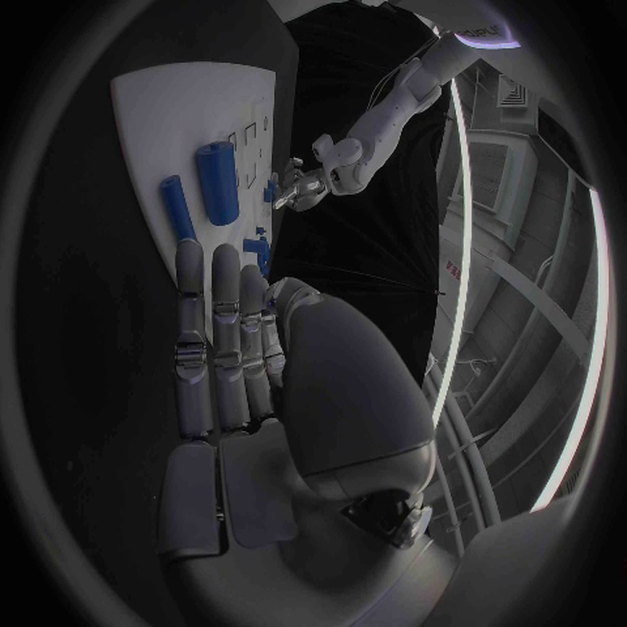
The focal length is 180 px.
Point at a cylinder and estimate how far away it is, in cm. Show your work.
Position in the image: (217, 180)
Edge pixels: (214, 143), (221, 225)
Apparent size = sqrt((221 - 214)^2 + (225 - 143)^2) = 82 px
Actual size: about 6.2 cm
Distance from the camera = focal length * actual size / apparent size = 180 * 6.2 / 82 = 13.6 cm
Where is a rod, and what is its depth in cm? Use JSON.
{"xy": [175, 208], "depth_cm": 8.6}
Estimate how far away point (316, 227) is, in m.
0.923
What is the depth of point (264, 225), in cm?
39.8
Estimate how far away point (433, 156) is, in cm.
103.1
